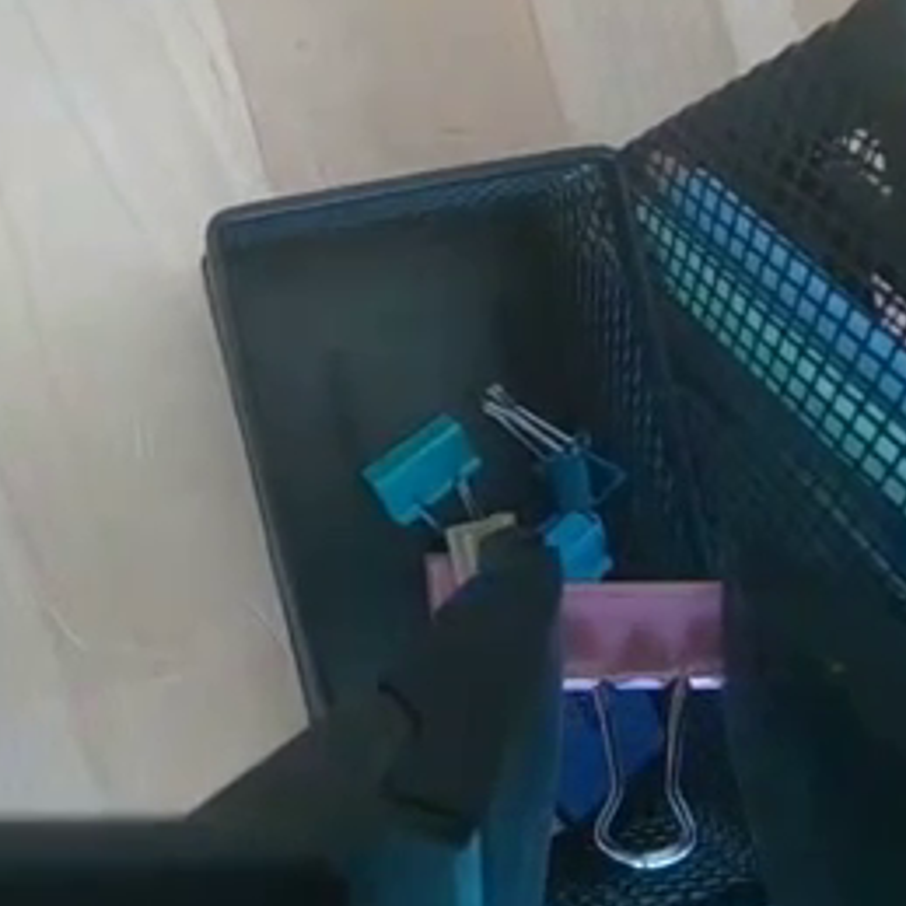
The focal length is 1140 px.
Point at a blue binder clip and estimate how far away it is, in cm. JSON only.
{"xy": [425, 470], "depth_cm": 17.2}
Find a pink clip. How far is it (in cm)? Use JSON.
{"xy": [641, 627], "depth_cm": 10.4}
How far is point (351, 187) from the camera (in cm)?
16.9
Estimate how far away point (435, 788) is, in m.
0.06
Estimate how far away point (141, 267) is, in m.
0.17
